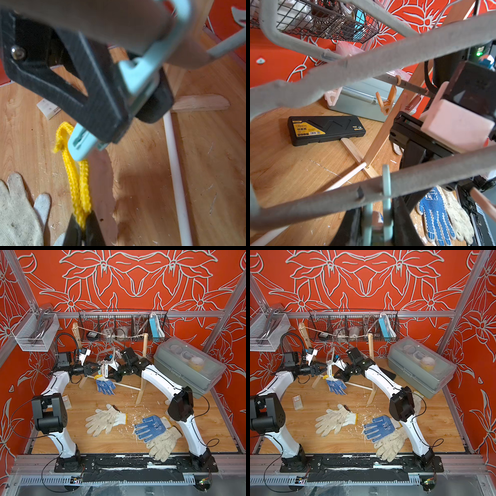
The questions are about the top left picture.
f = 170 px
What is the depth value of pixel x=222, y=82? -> 0.412 m
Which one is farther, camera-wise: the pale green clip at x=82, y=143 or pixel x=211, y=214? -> pixel x=211, y=214
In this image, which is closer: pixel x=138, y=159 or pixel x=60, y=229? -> pixel x=60, y=229
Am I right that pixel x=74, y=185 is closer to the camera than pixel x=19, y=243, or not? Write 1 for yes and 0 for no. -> 1
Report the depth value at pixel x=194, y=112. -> 0.378 m
